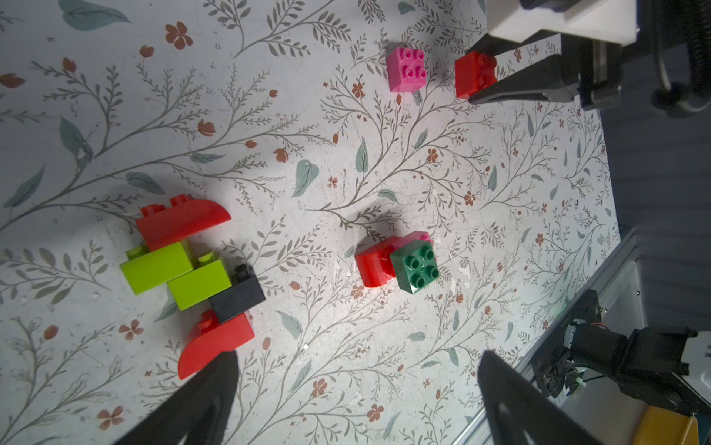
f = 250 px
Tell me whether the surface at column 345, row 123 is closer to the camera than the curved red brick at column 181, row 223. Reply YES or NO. NO
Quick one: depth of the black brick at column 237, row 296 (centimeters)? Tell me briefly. It's roughly 16.8 cm from the lens.
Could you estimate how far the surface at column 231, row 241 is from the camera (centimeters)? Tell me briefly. I'd say 19.3 cm.
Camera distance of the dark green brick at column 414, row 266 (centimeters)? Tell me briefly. Roughly 20.1 cm.
